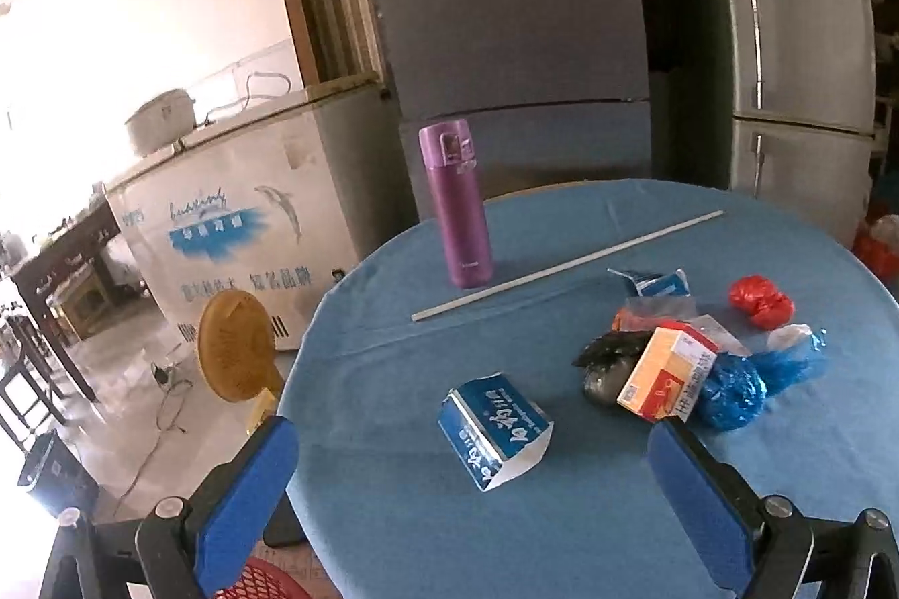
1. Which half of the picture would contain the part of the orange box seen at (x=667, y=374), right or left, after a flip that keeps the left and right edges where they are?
right
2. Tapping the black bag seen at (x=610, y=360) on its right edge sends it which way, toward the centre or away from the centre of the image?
toward the centre
